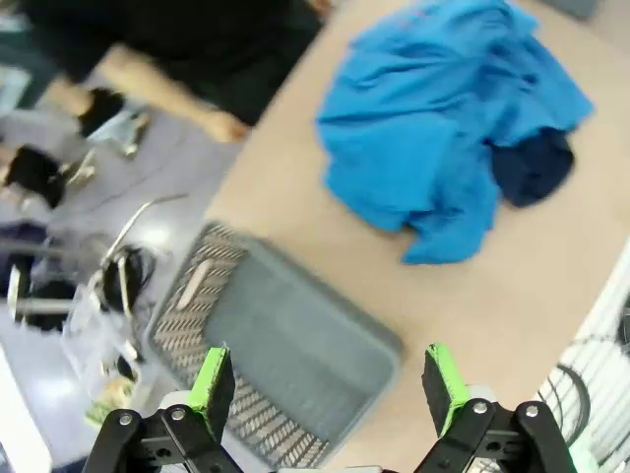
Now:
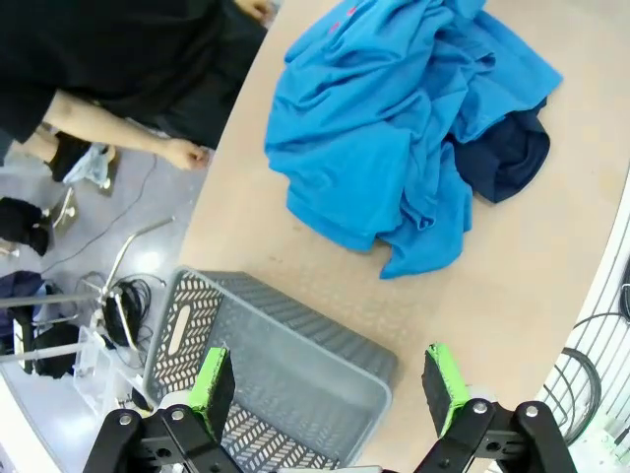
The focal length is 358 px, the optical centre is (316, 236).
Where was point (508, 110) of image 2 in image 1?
[544, 125]
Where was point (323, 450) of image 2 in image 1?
[313, 429]
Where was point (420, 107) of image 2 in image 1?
[466, 107]
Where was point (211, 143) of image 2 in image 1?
[251, 121]
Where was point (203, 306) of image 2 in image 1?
[222, 264]
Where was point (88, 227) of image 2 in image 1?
[103, 188]
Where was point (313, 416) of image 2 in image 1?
[309, 391]
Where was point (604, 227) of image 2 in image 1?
[615, 249]
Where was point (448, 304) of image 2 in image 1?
[461, 297]
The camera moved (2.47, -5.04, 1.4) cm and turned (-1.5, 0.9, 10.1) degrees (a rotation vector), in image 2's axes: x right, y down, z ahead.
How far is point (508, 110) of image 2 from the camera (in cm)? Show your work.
Same point in image 1: (544, 125)
Lens distortion: too large to triangulate
Estimated depth ≈ 38.4 cm
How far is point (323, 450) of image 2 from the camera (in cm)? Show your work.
Same point in image 1: (313, 429)
Lens distortion: too large to triangulate
Estimated depth ≈ 46.1 cm
